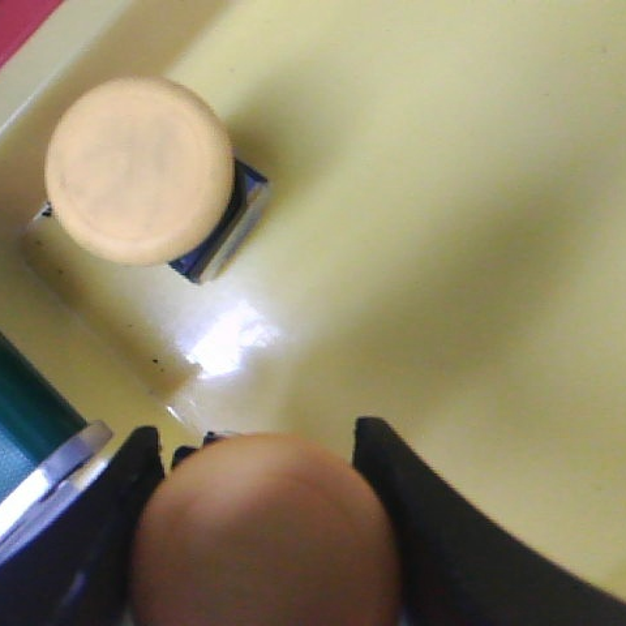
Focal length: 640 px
- After a horizontal flip of this frame, like a selfie preview, where would the round yellow push button near (140, 159) appear: right or left?
a) right b) left
- a) right
- If x were measured rightward from the left edge, which of the round yellow push button near (140, 159) and the image centre would have the higher x, the object or the centre?
a) the centre b) the object
- a) the centre
